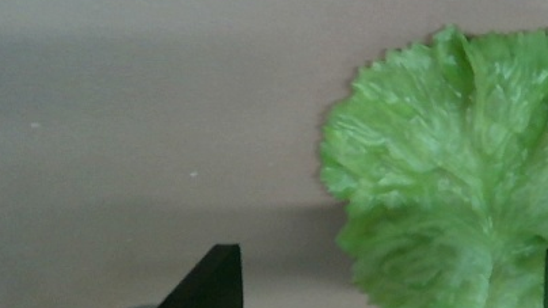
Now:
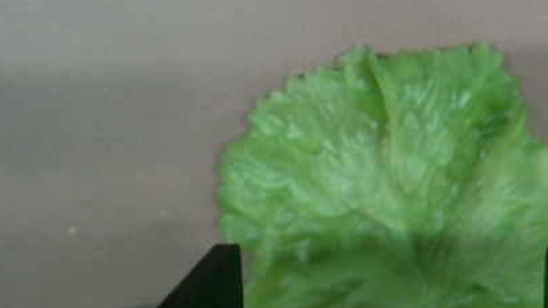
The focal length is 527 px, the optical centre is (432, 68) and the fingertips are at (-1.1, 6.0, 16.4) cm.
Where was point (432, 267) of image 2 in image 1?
[501, 219]
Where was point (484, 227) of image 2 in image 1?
out of view
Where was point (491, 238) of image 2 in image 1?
out of view
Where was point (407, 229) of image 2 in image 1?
[483, 186]
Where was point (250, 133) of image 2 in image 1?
[352, 97]
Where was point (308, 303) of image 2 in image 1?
[401, 243]
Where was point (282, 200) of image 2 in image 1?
[378, 156]
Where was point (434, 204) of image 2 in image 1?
[507, 165]
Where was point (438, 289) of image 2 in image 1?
[505, 238]
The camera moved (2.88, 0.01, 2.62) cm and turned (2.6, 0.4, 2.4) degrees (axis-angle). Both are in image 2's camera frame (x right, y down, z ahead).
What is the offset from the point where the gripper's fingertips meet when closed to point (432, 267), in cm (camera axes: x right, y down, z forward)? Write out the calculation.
In image 1: (501, 219)
Lens distortion: small
Corrected for the turn = (501, 219) rotated by (-2.6, -0.4, -2.4) degrees = (505, 242)
Parallax in x = 505 − 432 = 73 px
Pixels from centre = 505 − 432 = 73 px
Depth = (focal length × move right − pixels from centre × move ahead) ÷ parallax = (527 × 2.88 − 73 × 2.62) ÷ 73 = (1517.76 − 191.26) ÷ 73 = 1326.5 ÷ 73 = 18.2 cm
Right of the camera = (x − centre x) × depth ÷ focal length = (432 − 432) × 18.2 ÷ 527 = 0.0 cm
Down from the camera = (y − centre y) × depth ÷ focal length = (267 − 68) × 18.2 ÷ 527 = 6.9 cm
From the fingertips = (right, down, depth) − fingertips = (0.0, 6.9, 18.2) − (-1.1, 6.0, 16.4) = (1.1, 0.9, 1.8) cm
Is that point where the fingertips would close? no
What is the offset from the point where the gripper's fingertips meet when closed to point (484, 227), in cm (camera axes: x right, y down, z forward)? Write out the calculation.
In image 1: out of view, so can't triangulate
Depth ≈ 17.2 cm
Right of the camera = (x − centre x) × depth ÷ focal length = (484 − 432) × 17.2 ÷ 527 = 1.7 cm
Down from the camera = (y − centre y) × depth ÷ focal length = (227 − 68) × 17.2 ÷ 527 = 5.2 cm
From the fingertips = (right, down, depth) − fingertips = (1.7, 5.2, 17.2) − (-1.1, 6.0, 16.4) = (2.8, -0.8, 0.8) cm
Is that point where the fingertips would close? maybe
